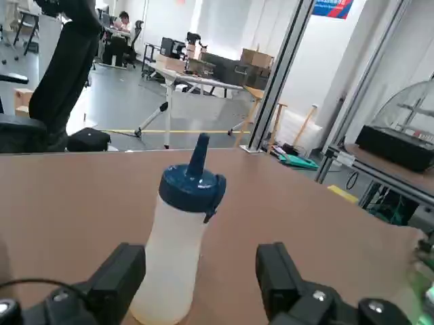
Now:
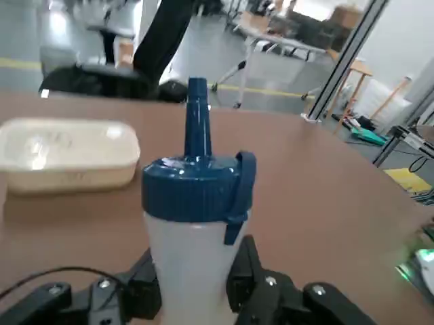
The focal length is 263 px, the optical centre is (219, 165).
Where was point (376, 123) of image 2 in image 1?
[298, 148]
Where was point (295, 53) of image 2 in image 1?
[214, 92]
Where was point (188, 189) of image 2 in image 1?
moved
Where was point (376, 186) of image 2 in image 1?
[344, 214]
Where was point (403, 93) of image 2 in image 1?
[314, 119]
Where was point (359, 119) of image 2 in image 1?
[283, 147]
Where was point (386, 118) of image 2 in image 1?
[305, 142]
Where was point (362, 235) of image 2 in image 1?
[363, 287]
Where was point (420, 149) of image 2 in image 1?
[352, 165]
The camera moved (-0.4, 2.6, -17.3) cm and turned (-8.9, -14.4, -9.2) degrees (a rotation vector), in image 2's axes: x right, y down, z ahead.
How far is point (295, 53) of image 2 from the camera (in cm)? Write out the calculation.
Match in image 1: (214, 92)
Lens distortion: small
With the camera's turn undone = (214, 92) rotated by (8.9, 14.4, 9.2) degrees = (299, 48)
Parallax in y = 48 − 53 = -5 px, too small to triangulate
Depth ≈ 384.0 cm
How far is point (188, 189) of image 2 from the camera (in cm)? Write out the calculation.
Match in image 1: it moved, so can't triangulate
Depth ≈ 9.2 cm
